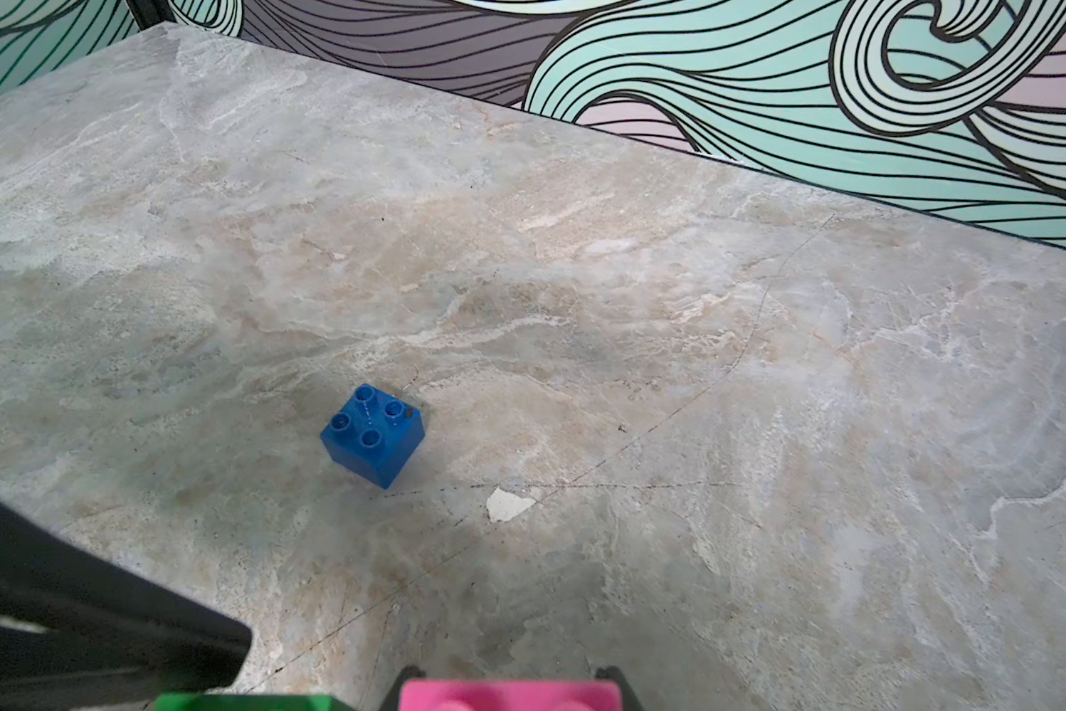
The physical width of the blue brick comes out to 0.037 metres.
